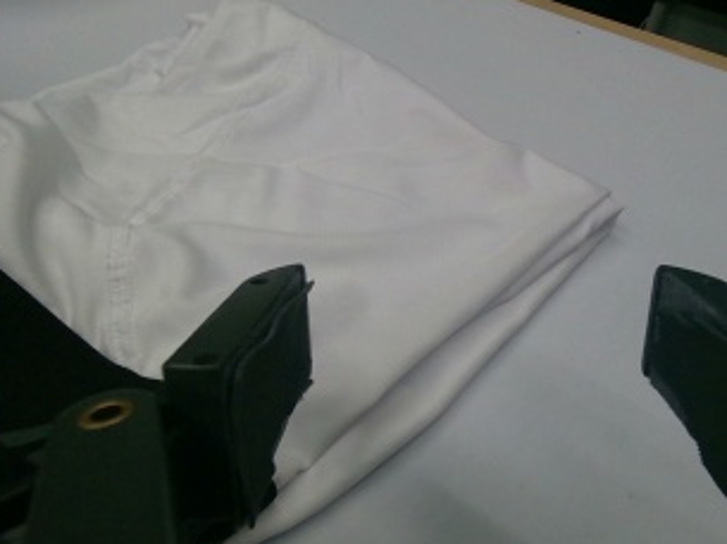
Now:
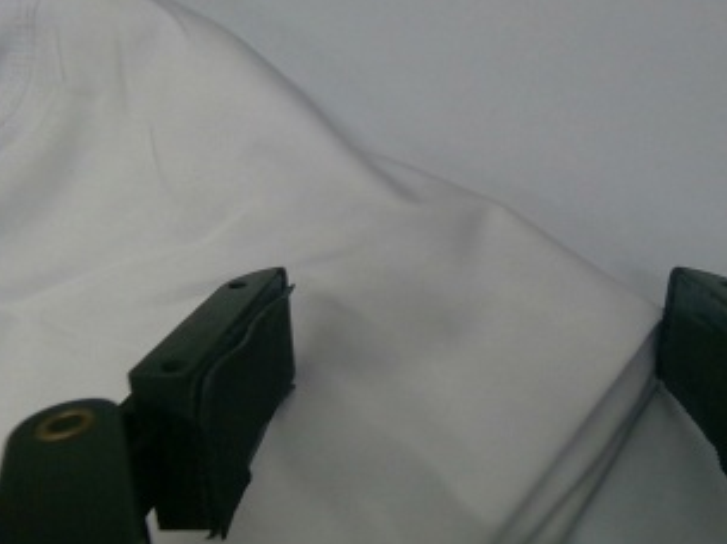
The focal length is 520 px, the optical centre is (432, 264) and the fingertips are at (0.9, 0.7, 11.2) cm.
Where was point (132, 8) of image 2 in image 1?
[347, 49]
